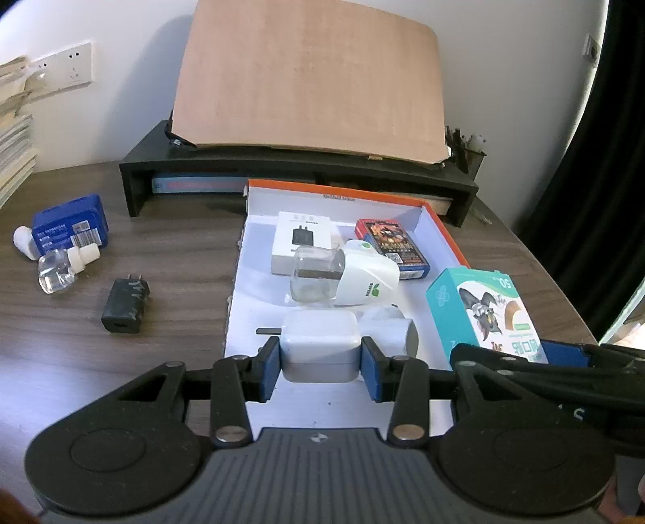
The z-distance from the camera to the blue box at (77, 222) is 234 millimetres.
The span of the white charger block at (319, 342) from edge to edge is 37 millimetres.
